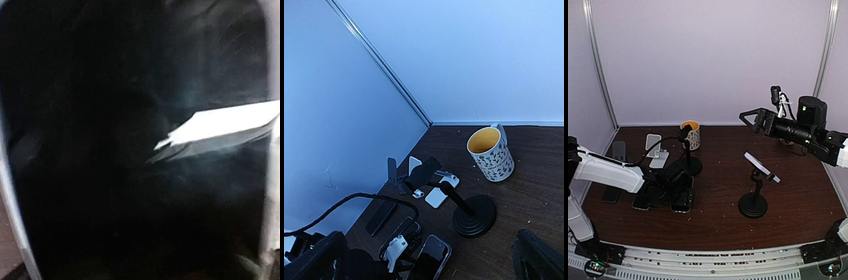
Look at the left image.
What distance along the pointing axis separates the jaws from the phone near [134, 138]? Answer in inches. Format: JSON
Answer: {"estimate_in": 0.9}
